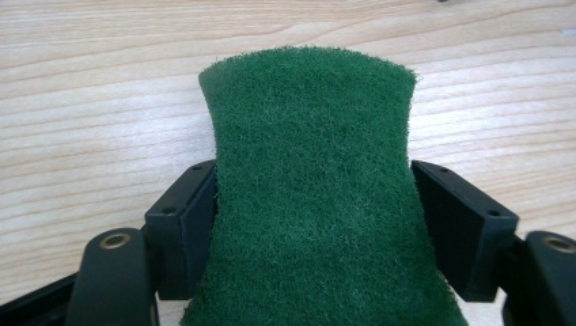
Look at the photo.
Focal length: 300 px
Taking depth into account, what's the distance between the spot at pixel (348, 239) and the sponge @ (313, 122)?
1. 3.1 centimetres
2. 1.6 centimetres
Answer:
1.
Taking depth into account, what's the distance between the spot at pixel (147, 184) and the spot at pixel (155, 127)?
1. 2.4 centimetres
2. 5.1 centimetres
3. 0.6 centimetres
4. 1.2 centimetres
Answer:
1.
Taking depth into account, what's the distance between the spot at pixel (82, 18) and the spot at pixel (169, 90)?
1. 9.3 centimetres
2. 15.2 centimetres
3. 3.5 centimetres
4. 5.7 centimetres
Answer:
4.
Taking depth into account, what's the distance between the spot at pixel (295, 208) and the spot at pixel (343, 42)?
1. 10.0 centimetres
2. 6.6 centimetres
Answer:
1.
Can you tell if the spot at pixel (348, 239) is more than 3 centimetres away from the camera?
1. Yes
2. No
Answer:
1.
